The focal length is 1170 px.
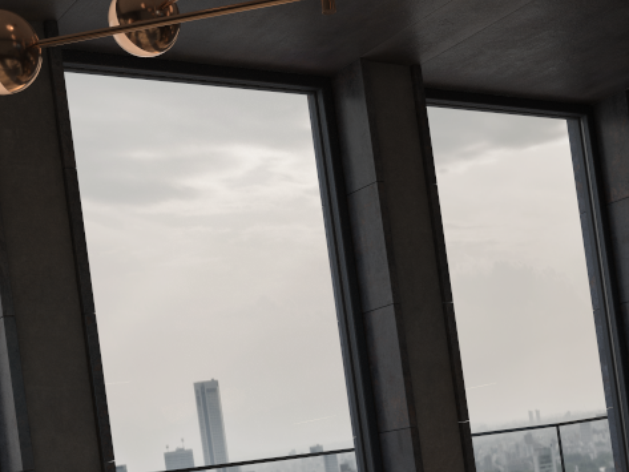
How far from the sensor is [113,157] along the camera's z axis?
537 cm

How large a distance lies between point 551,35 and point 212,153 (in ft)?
5.76

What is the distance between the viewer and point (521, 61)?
6274 mm

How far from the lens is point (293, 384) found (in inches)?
220

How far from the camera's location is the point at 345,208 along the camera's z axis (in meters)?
5.97

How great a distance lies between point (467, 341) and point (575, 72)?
157 centimetres

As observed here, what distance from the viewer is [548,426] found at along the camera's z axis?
6461 millimetres

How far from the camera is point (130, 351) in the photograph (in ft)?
17.0

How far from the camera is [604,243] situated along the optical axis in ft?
23.0

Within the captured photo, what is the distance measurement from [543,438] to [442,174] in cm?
155

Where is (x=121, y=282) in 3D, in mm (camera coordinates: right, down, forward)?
(-845, 207, 5233)

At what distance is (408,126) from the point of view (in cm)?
602

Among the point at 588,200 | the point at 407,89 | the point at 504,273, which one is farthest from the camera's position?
the point at 588,200

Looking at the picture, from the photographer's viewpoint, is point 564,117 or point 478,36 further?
point 564,117

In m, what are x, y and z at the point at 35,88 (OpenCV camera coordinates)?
(-1.12, -0.58, 4.94)

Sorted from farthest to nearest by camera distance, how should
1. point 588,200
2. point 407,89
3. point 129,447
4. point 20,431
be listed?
point 588,200 → point 407,89 → point 129,447 → point 20,431

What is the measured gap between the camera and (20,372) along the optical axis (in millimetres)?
4561

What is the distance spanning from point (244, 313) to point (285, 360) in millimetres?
305

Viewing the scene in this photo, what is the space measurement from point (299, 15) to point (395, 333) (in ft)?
4.93

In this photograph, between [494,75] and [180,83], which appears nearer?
[180,83]

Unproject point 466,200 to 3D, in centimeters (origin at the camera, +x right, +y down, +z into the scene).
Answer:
(83, -19, 650)

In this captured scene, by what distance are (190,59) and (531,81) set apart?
78.8 inches

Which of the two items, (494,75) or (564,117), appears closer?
(494,75)
